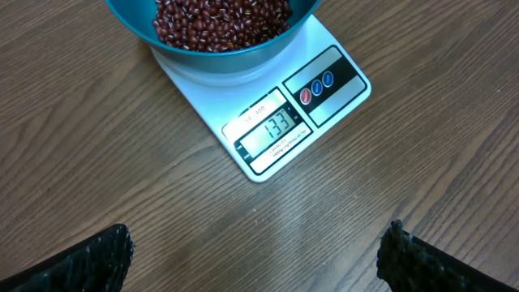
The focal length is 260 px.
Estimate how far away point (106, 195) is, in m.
0.248
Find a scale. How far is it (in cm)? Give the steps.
Position in the image: (269, 106)
Opposite edges: (203, 120), (323, 25)
Size in pixels = √((323 − 203)² + (120 − 25)²) = 153 px
Actual size ≈ 15.1 cm
Distance from the camera = focal length × actual size ÷ size in pixels = 260 × 15.1 ÷ 153 = 25.7 cm
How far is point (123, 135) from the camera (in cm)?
25.9
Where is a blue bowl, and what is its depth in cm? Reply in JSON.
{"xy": [134, 11], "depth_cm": 20.4}
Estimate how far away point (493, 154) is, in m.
0.265
